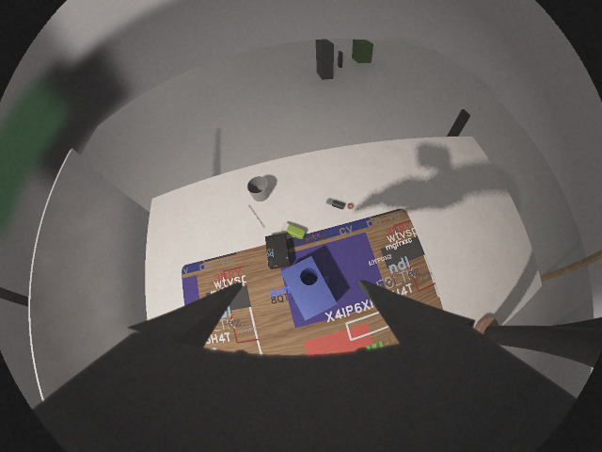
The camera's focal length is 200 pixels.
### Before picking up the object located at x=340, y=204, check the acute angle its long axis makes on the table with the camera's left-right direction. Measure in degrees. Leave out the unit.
22

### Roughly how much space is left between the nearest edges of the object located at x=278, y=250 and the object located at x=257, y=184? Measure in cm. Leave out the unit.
9.9

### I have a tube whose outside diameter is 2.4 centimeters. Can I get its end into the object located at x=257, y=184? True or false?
True.

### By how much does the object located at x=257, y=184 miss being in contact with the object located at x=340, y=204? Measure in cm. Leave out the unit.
13.6

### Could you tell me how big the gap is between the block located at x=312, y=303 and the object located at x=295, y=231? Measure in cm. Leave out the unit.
5.5

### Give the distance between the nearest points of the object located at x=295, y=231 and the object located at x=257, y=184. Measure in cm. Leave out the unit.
8.2

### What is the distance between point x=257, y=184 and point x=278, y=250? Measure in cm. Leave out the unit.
18.3

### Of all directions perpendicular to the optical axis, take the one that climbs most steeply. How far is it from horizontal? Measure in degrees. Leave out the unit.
23

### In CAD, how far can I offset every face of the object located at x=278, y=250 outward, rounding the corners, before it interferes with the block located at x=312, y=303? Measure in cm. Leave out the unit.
1.4

